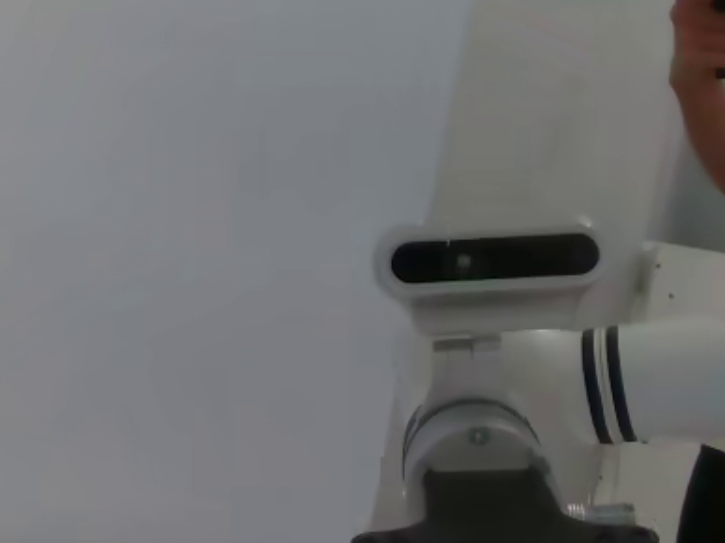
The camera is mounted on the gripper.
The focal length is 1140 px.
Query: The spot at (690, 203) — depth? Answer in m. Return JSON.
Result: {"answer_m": 2.09}
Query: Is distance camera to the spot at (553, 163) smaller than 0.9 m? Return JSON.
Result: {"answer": false}
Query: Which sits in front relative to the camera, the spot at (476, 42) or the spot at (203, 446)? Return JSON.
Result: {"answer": "spot at (203, 446)"}
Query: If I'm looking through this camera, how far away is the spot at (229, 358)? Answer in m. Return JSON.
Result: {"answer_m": 0.88}
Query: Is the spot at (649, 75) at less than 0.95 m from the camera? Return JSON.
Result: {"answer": false}
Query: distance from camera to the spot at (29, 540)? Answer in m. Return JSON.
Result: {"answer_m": 0.88}
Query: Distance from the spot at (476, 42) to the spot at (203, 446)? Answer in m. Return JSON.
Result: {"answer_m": 1.37}
